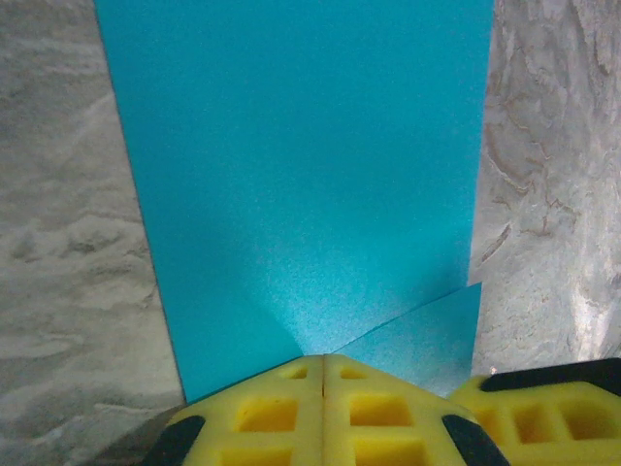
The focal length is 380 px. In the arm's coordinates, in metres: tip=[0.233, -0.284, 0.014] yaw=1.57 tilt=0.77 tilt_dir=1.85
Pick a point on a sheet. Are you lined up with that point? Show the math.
Sheet: pixel (302, 165)
Where the gripper would land if lowered straight down: (316, 374)
Error right in the image ≈ -0.005 m
Error up in the image ≈ 0.051 m
Image right, in the arm's axes = (cos(yaw), sin(yaw)) = (cos(1.57), sin(1.57)) = (0.001, 1.000)
Image up, in the arm's axes = (-sin(yaw), cos(yaw)) = (-1.000, 0.001)
Move = error right × image right + error up × image up = -0.005 × (0.001, 1.000) + 0.051 × (-1.000, 0.001) = (-0.051, -0.005) m
Goal = tip + move = (0.233, -0.284) + (-0.051, -0.005) = (0.182, -0.289) m
Distance to move = √((-0.051)² + (-0.005)²) = 0.051 m
Lined up (within 0.02 m)? 0.051 ≥ 0.02, so no
